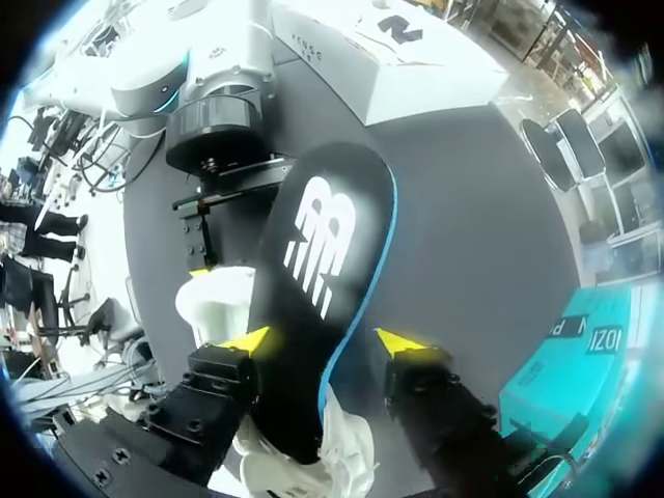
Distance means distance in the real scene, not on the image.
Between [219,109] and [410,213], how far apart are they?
0.20 m

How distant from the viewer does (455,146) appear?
0.24 m

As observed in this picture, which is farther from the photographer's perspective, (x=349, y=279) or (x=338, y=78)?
(x=338, y=78)

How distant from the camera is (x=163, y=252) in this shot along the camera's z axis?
8.67 inches

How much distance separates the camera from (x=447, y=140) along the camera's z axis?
24.2 cm

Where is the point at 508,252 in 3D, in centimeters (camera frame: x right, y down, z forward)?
(24.4, 0.2, 21.5)

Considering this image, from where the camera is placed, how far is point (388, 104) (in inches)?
8.38

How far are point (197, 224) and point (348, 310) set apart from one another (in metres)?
0.15

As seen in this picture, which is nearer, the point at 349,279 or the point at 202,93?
the point at 349,279

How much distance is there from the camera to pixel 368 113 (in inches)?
8.75

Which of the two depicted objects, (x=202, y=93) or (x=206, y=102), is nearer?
(x=206, y=102)

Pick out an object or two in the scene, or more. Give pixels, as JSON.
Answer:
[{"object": "insole", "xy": [323, 239]}]

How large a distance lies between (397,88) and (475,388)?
14.69 inches

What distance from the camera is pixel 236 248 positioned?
219 mm

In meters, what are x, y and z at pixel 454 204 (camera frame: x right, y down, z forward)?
(0.155, -0.055, 0.226)

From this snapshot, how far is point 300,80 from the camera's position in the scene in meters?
0.26

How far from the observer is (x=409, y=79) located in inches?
6.85

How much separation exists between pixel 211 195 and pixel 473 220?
0.949 ft
